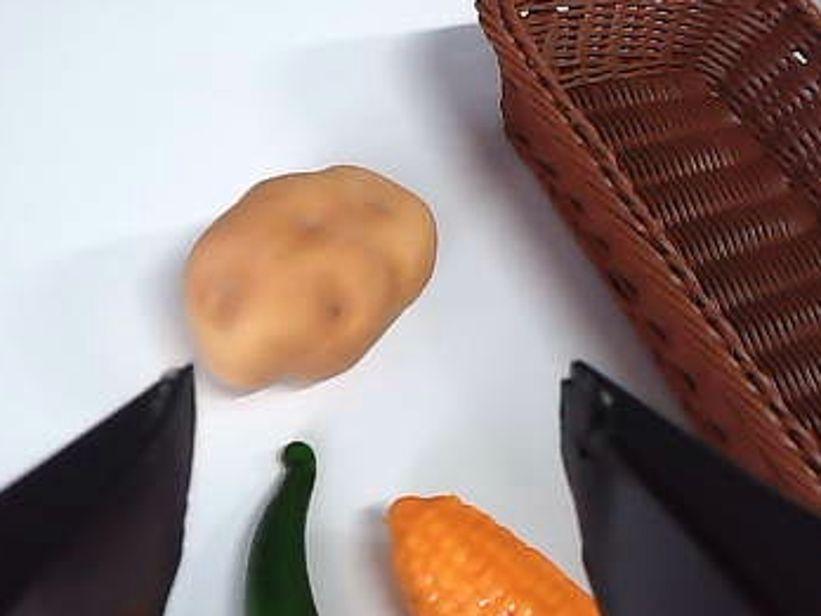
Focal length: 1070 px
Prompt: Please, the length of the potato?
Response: 9.0 cm

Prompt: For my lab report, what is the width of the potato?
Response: 6.4 cm

